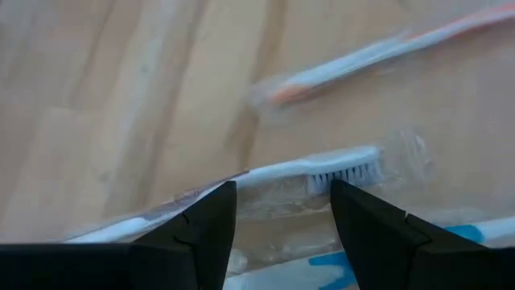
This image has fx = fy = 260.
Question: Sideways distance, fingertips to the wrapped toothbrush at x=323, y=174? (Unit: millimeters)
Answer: right by 15 mm

